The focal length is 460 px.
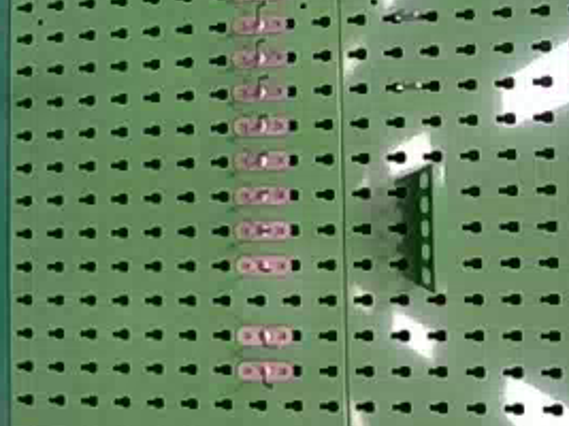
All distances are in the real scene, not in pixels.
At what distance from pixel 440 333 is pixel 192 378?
0.361 m

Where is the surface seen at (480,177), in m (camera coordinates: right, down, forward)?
(0.268, -0.049, 0.680)

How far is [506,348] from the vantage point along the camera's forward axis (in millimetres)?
675

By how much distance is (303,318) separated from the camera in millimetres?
664

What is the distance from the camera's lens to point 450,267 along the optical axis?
67.5cm

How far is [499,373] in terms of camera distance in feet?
2.209

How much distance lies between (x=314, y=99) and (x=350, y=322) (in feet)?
1.058

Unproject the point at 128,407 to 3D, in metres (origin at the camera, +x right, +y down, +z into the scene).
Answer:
(-0.228, 0.288, 0.649)

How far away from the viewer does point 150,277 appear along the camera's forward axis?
2.153ft

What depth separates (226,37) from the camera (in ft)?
2.203

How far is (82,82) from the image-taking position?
661 millimetres

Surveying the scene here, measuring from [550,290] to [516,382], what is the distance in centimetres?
13.4

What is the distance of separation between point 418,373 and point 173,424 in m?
0.357

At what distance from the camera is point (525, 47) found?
0.688m

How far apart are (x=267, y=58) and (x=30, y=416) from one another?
64.1cm

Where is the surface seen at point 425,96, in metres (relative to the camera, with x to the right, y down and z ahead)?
(0.194, -0.163, 0.679)

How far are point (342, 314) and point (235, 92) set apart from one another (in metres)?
0.353

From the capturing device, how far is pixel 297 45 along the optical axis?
67.5 centimetres
